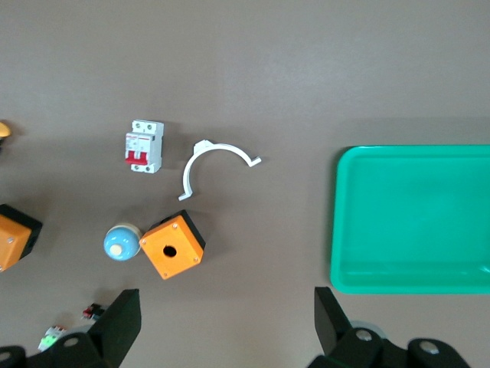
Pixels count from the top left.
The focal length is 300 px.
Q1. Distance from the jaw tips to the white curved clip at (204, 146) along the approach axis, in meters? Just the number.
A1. 0.326

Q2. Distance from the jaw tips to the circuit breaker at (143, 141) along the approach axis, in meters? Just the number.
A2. 0.278

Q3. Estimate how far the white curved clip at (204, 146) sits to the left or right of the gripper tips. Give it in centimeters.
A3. 5.4 left

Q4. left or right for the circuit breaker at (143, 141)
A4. left

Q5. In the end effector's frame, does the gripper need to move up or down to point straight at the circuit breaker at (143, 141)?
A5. up

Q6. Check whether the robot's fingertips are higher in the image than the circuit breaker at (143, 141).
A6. no

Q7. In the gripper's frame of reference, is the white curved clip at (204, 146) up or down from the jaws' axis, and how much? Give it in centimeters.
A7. 8.6 up

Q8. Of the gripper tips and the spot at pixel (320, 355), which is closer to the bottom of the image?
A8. the spot at pixel (320, 355)

